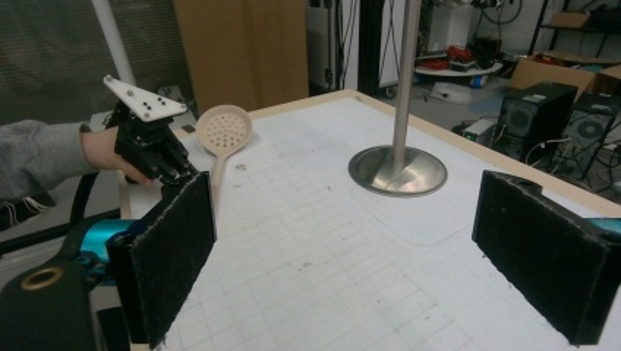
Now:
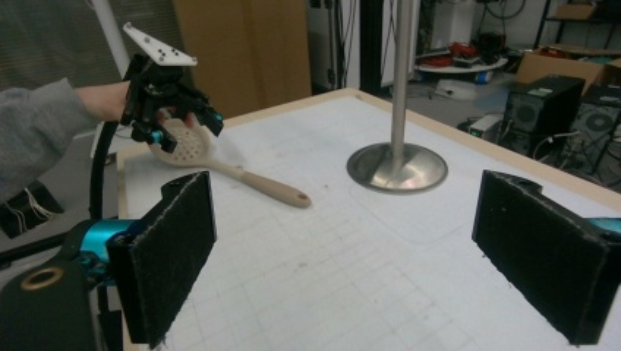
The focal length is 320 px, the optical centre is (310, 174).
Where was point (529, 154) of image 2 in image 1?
[521, 158]
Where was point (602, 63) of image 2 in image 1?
[594, 71]
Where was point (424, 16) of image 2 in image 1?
[421, 19]
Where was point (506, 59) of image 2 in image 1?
[500, 64]
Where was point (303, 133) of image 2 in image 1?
[305, 134]
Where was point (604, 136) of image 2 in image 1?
[594, 143]
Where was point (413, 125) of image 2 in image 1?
[412, 128]
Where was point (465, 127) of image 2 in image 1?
[459, 131]
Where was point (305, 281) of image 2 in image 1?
[309, 280]
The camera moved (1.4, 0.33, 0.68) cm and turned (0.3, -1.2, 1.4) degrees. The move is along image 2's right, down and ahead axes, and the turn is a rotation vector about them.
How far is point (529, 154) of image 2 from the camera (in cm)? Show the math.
Match in image 1: (521, 158)
Lens distortion: small
Without the rotation = (521, 158) rotated by (-0.3, 1.2, -1.4) degrees = (530, 154)
Shift in x = 530 - 529 = 1 px, too small to triangulate
Estimated depth ~ 160.9 cm
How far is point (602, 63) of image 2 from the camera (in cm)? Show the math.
Match in image 1: (594, 71)
Lens distortion: small
Without the rotation = (594, 71) rotated by (-0.3, 1.2, -1.4) degrees = (603, 64)
Shift in x = 603 - 602 = 1 px, too small to triangulate
Estimated depth ~ 213.1 cm
